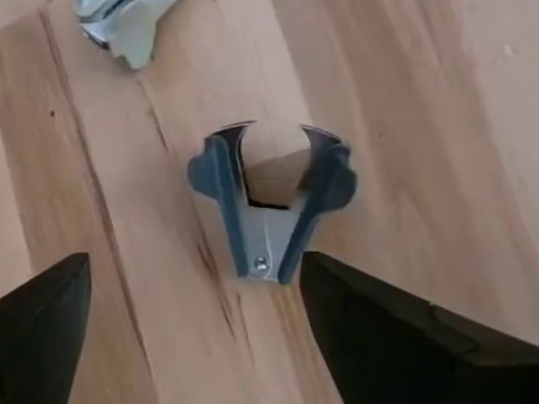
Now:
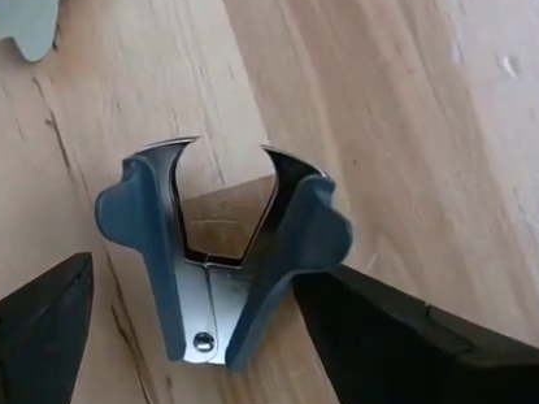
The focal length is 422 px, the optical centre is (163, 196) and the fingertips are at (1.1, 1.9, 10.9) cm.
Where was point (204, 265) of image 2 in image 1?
[261, 210]
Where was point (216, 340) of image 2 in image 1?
[270, 263]
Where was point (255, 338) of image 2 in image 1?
[297, 261]
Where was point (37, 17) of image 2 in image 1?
[140, 39]
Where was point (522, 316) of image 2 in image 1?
[513, 248]
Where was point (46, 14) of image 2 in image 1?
[146, 36]
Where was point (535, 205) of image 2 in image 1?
[528, 163]
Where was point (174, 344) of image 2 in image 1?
[241, 267]
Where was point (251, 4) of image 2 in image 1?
[298, 16]
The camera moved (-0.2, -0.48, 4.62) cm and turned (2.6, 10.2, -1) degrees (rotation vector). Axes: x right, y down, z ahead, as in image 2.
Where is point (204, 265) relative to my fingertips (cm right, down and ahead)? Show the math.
Match in image 1: (261, 210)
Lens distortion: small
Without the rotation = (261, 210) rotated by (-2.6, -10.2, 1) degrees = (184, 230)
Parallax in y = 230 − 265 = -35 px
Pixels from centre = 230 − 196 = 34 px
Depth = (focal length × move down − pixels from centre × move ahead) ÷ parallax = (422 × (-0.48) − 34 × 4.62) ÷ (-35) = (-202.56 − 157.08) ÷ (-35) = -359.64 ÷ (-35) = 10.3 cm
Right of the camera = (x − centre x) × depth ÷ focal length = (204 − 163) × 10.3 ÷ 422 = 1.0 cm
Down from the camera = (y − centre y) × depth ÷ focal length = (265 − 196) × 10.3 ÷ 422 = 1.7 cm
From the fingertips = (right, down, depth) − fingertips = (1.0, 1.7, 10.3) − (1.1, 1.9, 10.9) = (-0.1, -0.2, -0.6) cm
Would the fingertips close on that exact spot? yes
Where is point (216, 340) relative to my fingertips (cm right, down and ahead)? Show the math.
Match in image 1: (270, 263)
Lens distortion: small
Without the rotation = (270, 263) rotated by (-2.6, -10.2, 1) degrees = (192, 282)
Parallax in y = 282 − 340 = -58 px
Pixels from centre = 282 − 196 = 86 px
Depth = (focal length × move down − pixels from centre × move ahead) ÷ parallax = (422 × (-0.48) − 86 × 4.62) ÷ (-58) = (-202.56 − 397.32) ÷ (-58) = -599.88 ÷ (-58) = 10.3 cm
Right of the camera = (x − centre x) × depth ÷ focal length = (216 − 163) × 10.3 ÷ 422 = 1.3 cm
Down from the camera = (y − centre y) × depth ÷ focal length = (340 − 196) × 10.3 ÷ 422 = 3.5 cm
From the fingertips = (right, down, depth) − fingertips = (1.3, 3.5, 10.3) − (1.1, 1.9, 10.9) = (0.2, 1.6, -0.6) cm
Would the fingertips close on that exact spot? maybe
